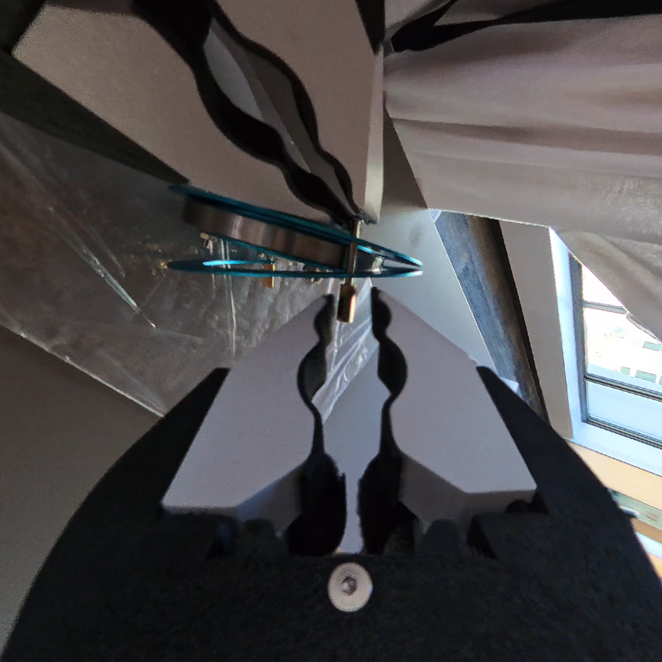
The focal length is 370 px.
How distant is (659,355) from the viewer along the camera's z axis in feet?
8.672

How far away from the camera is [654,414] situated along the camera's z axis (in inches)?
129.02

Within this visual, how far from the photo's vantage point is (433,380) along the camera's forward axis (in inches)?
3.52

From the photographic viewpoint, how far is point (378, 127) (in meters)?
0.106

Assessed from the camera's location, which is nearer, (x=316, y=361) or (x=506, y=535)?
(x=506, y=535)

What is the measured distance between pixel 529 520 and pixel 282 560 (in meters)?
0.041

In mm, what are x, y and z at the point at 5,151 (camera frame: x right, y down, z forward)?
(-124, -69, 152)

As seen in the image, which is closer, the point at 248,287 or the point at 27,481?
the point at 27,481

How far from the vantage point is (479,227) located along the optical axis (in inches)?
79.54

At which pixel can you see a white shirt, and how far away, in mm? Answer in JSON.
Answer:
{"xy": [584, 105], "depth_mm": 202}

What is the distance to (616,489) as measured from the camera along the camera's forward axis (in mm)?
3690

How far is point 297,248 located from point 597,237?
263 mm

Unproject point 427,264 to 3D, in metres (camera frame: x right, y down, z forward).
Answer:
(0.103, -0.070, 0.373)

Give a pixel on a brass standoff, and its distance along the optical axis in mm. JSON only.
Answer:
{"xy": [347, 307], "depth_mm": 150}

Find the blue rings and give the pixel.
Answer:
(222,263)

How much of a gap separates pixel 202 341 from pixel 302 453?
0.169 meters

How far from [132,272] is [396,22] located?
0.219 m

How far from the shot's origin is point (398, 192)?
12.51 inches

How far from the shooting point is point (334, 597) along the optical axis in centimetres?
4.9
